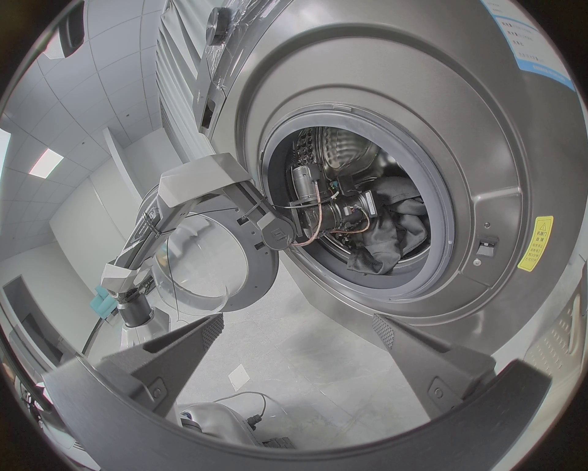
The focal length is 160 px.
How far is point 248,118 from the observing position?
8.23 inches

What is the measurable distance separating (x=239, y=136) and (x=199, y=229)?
0.794 ft

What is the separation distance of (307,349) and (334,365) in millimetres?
125

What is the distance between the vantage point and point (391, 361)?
0.357 meters

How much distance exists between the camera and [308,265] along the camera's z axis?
413mm

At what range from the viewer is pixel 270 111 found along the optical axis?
174mm

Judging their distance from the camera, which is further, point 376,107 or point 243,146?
point 243,146

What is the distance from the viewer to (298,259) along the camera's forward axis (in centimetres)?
43.6

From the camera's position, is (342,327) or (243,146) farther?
(342,327)

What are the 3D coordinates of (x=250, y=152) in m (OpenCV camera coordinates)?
(-0.080, -0.152, 0.270)

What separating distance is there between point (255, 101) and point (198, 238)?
336 millimetres

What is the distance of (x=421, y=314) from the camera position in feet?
0.630

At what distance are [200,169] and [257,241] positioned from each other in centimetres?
21.4

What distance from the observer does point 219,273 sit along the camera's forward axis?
0.434m

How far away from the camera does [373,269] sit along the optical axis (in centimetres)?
30.3

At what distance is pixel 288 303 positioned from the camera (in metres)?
0.763

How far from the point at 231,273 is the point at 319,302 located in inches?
12.87

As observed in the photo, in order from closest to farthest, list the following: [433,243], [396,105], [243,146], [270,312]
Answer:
[396,105], [433,243], [243,146], [270,312]

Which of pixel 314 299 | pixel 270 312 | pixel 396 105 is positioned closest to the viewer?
pixel 396 105

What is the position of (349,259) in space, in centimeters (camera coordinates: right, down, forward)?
(12.4, 5.5, 34.7)

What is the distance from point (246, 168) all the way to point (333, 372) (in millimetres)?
635

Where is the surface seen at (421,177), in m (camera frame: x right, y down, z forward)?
(0.102, -0.047, 0.104)
